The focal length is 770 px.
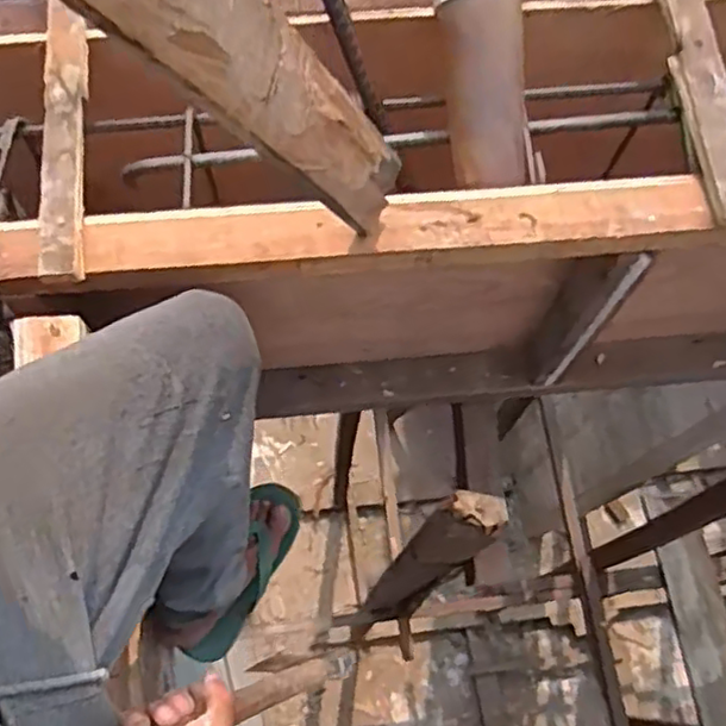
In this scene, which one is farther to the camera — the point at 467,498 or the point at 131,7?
the point at 467,498

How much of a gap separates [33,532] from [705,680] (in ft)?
6.310

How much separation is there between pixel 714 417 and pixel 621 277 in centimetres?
160.4

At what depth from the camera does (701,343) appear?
3.588 ft

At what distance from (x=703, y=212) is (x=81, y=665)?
651 mm

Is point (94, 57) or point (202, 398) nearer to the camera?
point (202, 398)

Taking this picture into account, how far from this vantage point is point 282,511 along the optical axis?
1.009 metres

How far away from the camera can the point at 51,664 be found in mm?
494

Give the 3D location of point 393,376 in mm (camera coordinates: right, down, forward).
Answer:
(39, 21, 1041)

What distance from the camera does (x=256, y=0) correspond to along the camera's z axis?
1.238 feet

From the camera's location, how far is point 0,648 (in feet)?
1.570

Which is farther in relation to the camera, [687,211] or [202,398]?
[687,211]

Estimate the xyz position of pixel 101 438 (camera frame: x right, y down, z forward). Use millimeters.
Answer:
(-190, 56, 546)

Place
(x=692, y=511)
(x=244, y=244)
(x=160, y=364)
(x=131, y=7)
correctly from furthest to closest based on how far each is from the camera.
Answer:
1. (x=692, y=511)
2. (x=244, y=244)
3. (x=160, y=364)
4. (x=131, y=7)

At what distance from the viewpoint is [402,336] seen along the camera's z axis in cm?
101.1

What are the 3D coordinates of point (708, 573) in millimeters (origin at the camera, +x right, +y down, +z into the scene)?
(939, 577, 2086)

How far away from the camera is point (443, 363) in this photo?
3.453 feet

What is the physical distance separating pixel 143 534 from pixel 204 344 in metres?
0.156

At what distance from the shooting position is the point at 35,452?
0.528m

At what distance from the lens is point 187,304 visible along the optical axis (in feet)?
2.071

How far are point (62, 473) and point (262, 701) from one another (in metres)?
0.238

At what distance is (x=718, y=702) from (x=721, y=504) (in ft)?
2.862

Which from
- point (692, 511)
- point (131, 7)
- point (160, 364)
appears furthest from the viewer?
point (692, 511)
